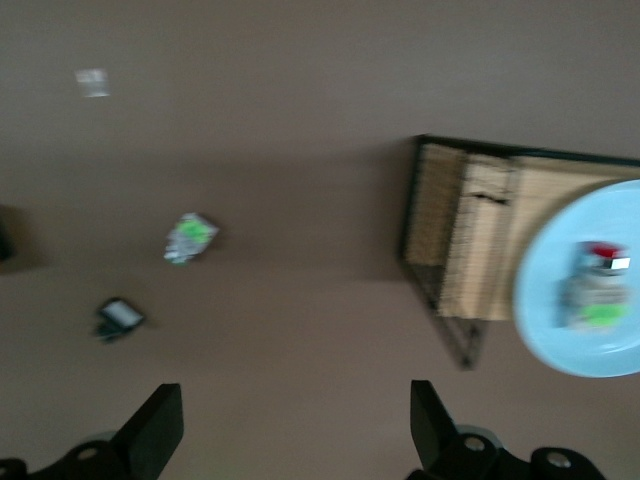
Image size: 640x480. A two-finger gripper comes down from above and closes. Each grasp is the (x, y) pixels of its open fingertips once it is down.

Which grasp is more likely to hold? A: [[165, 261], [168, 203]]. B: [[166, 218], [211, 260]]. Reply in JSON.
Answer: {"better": "B", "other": "slips"}

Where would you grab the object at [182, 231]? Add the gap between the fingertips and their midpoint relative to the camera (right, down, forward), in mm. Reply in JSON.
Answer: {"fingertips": [[172, 224], [209, 252]], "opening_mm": 58, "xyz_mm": [-168, -7, 493]}

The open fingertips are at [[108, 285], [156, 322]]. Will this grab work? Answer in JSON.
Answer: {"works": false, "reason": "slips"}

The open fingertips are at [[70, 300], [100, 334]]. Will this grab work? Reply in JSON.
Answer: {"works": false, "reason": "finger_hits_object"}

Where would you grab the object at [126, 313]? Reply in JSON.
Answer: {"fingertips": [[95, 304], [131, 333]]}

